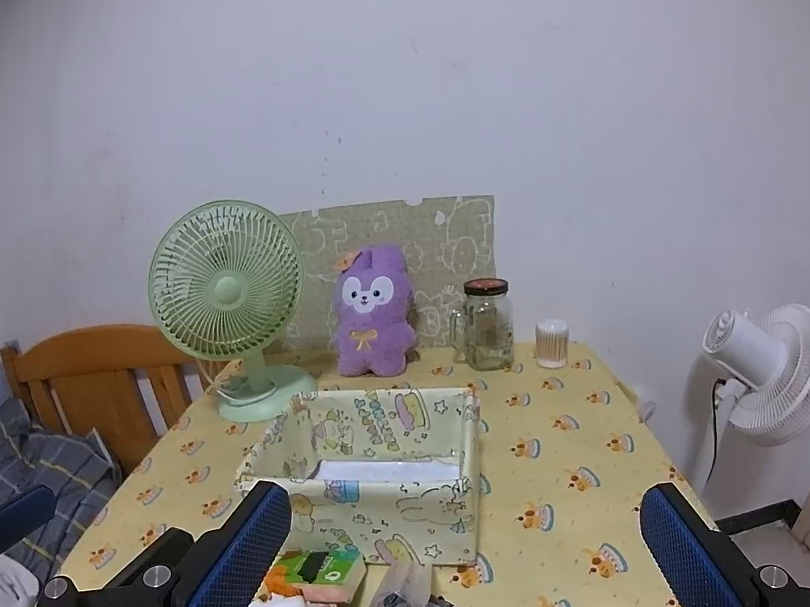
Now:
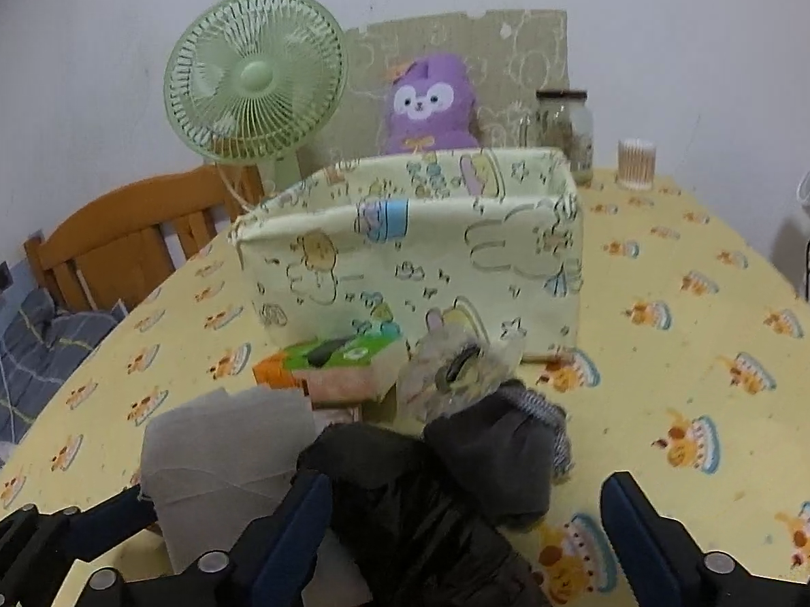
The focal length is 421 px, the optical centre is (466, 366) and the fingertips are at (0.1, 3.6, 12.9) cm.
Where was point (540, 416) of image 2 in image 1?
out of view
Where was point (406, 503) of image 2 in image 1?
out of view
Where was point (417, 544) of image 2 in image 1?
out of view
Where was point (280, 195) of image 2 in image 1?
[262, 436]
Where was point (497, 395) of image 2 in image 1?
out of view
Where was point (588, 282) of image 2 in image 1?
[494, 491]
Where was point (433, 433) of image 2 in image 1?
out of view
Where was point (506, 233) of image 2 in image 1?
[422, 503]
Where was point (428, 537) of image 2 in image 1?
out of view
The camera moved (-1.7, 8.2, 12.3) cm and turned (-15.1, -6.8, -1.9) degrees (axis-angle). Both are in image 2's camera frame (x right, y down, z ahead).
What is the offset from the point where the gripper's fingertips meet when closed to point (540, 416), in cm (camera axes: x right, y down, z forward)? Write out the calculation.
In image 1: out of view, so can't triangulate
Depth by eye ≈ 16.3 cm
Right of the camera = (x − centre x) × depth / focal length = (540 − 466) × 16.3 / 421 = 2.9 cm
Down from the camera = (y − centre y) × depth / focal length = (416 − 366) × 16.3 / 421 = 1.9 cm
From the fingertips = (right, down, depth) − fingertips = (2.9, 1.9, 16.3) − (0.1, 3.6, 12.9) = (2.8, -1.7, 3.4) cm
Would the fingertips close on that exact spot? no
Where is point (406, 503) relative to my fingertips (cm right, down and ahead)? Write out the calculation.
In image 1: out of view, so can't triangulate
Depth by eye ≈ 12.4 cm
Right of the camera ≈ -1.9 cm
Down from the camera ≈ 4.2 cm
From the fingertips = (right, down, depth) − fingertips = (-1.9, 4.2, 12.4) − (0.1, 3.6, 12.9) = (-2.0, 0.6, -0.5) cm
Would the fingertips close on that exact spot? yes
